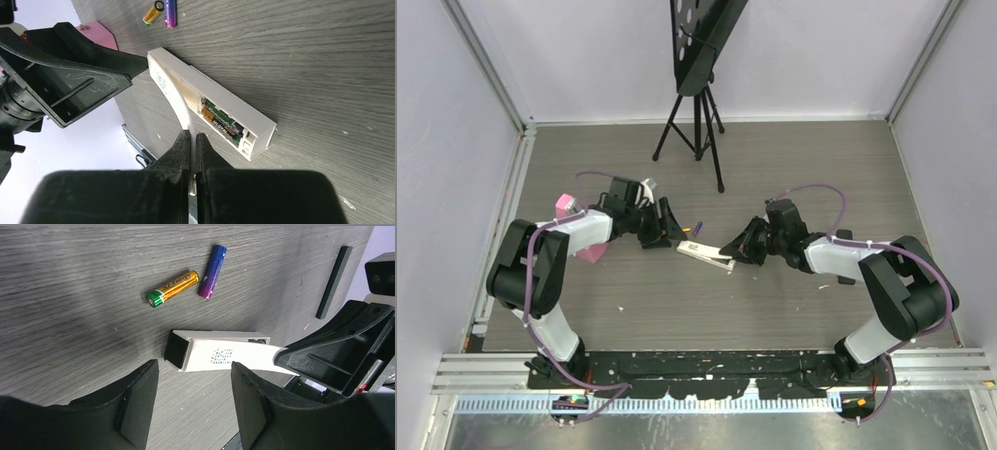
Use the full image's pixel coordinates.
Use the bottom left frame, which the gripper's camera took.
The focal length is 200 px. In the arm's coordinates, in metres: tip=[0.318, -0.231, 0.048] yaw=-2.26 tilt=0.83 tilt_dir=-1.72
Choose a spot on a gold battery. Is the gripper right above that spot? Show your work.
Gold battery: at (173, 288)
Where the gripper would land: (179, 354)
Error right in the picture ≈ 0.002 m
Error up in the picture ≈ 0.051 m
Picture right, in the arm's axes = (cos(yaw), sin(yaw)) = (cos(-2.26), sin(-2.26)) = (-0.636, -0.772)
Picture up, in the arm's axes = (-sin(yaw), cos(yaw)) = (0.772, -0.636)
Move = error right · picture right + error up · picture up = 0.002 · (-0.636, -0.772) + 0.051 · (0.772, -0.636) = (0.038, -0.034) m
Goal = tip + move = (0.318, -0.231) + (0.038, -0.034) = (0.356, -0.265) m
Distance to move = √(0.038² + (-0.034)²) = 0.051 m
Lined up (within 0.02 m)? 0.051 ≥ 0.02, so no
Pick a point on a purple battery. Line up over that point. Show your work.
Purple battery: at (212, 270)
Where the gripper would land: (179, 354)
Error right in the picture ≈ 0.043 m
Error up in the picture ≈ 0.058 m
Picture right, in the arm's axes = (cos(yaw), sin(yaw)) = (cos(-2.26), sin(-2.26)) = (-0.636, -0.772)
Picture up, in the arm's axes = (-sin(yaw), cos(yaw)) = (0.772, -0.636)
Move = error right · picture right + error up · picture up = 0.043 · (-0.636, -0.772) + 0.058 · (0.772, -0.636) = (0.017, -0.070) m
Goal = tip + move = (0.318, -0.231) + (0.017, -0.070) = (0.335, -0.301) m
Distance to move = √(0.017² + (-0.070)²) = 0.072 m
Already lined up (within 0.02 m)? 0.072 ≥ 0.02, so no
